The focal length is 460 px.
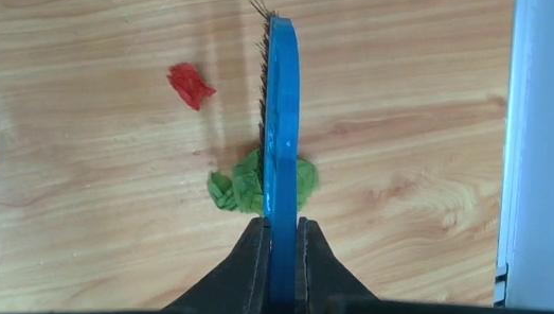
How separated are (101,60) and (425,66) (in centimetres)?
21.5

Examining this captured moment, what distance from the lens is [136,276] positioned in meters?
0.294

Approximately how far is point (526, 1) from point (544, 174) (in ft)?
0.486

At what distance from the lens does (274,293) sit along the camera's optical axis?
94mm

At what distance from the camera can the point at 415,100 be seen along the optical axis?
1.082ft

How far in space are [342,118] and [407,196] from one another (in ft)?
0.284

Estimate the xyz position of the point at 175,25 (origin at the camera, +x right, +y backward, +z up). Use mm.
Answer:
(-58, -265, 75)

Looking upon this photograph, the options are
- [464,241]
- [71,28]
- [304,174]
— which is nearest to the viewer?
[71,28]

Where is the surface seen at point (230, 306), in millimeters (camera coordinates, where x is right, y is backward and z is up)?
(-8, -76, -25)

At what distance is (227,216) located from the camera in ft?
0.999

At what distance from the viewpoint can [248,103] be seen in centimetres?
29.0

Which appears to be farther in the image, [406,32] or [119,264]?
[406,32]

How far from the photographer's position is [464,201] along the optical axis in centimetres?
36.9

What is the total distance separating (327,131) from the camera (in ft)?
1.026

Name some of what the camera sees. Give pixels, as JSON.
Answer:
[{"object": "brush", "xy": [281, 137]}]

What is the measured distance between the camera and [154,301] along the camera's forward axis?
0.991ft

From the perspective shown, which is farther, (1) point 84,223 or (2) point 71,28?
(1) point 84,223

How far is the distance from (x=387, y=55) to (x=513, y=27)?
4.33 inches
